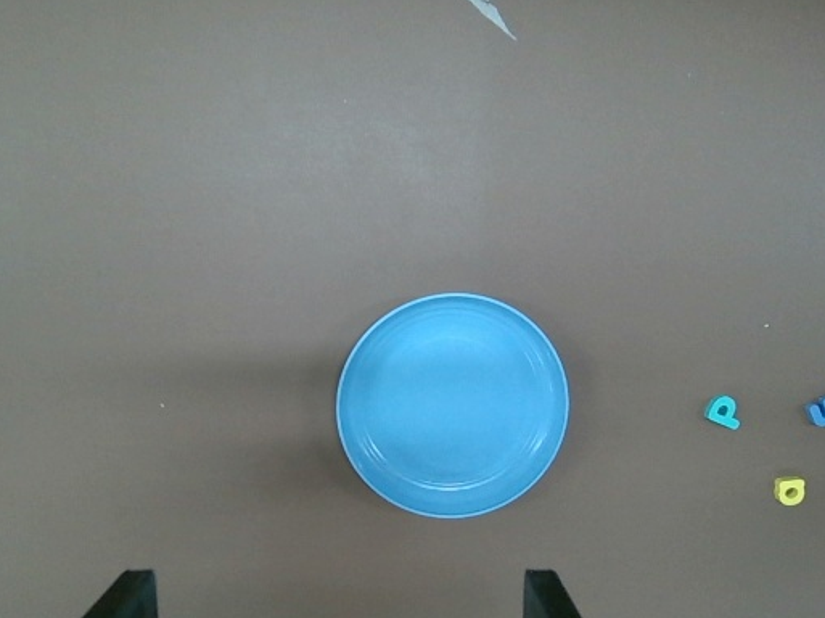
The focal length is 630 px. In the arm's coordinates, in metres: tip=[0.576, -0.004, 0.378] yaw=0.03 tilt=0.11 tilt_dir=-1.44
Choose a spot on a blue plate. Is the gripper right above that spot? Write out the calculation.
Blue plate: at (452, 393)
Where the gripper would land: (364, 340)
Gap right in the picture ≈ 0.075 m
Gap up in the picture ≈ -0.051 m
Picture right, in the arm's axes = (cos(yaw), sin(yaw)) = (cos(0.03), sin(0.03)) = (1.000, 0.030)
Picture up, in the arm's axes = (-sin(yaw), cos(yaw)) = (-0.030, 1.000)
Move = gap right * picture right + gap up * picture up = 0.075 * (1.000, 0.030) + (-0.051) * (-0.030, 1.000) = (0.077, -0.049) m
Goal = tip + move = (0.576, -0.004) + (0.077, -0.049) = (0.653, -0.053) m
Distance to move = sqrt(0.077^2 + (-0.049)^2) = 0.091 m
Lined up (within 0.02 m)? 0.091 >= 0.02, so no
